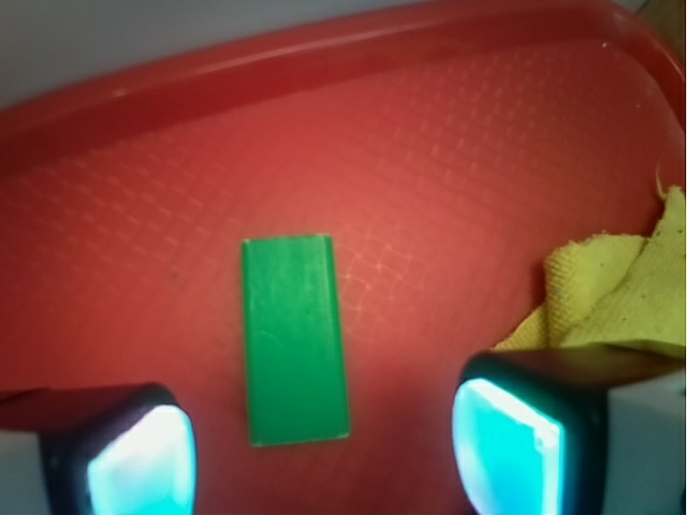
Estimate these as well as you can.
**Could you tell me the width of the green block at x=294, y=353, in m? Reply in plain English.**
The width of the green block at x=294, y=353 is 0.031 m.

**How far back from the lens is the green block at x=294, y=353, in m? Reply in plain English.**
The distance from the camera to the green block at x=294, y=353 is 0.116 m.

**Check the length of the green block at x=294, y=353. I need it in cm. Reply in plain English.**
The real-world length of the green block at x=294, y=353 comes to approximately 6.7 cm.

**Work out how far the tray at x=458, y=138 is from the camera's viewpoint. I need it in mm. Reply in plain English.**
The distance from the camera to the tray at x=458, y=138 is 148 mm.

